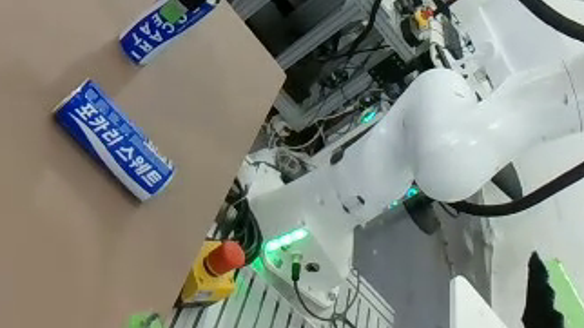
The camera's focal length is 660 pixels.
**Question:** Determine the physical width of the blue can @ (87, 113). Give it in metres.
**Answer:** Roughly 0.051 m.

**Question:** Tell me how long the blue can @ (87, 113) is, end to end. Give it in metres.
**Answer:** Roughly 0.133 m.

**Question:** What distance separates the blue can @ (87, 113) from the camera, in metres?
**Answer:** Roughly 0.620 m.

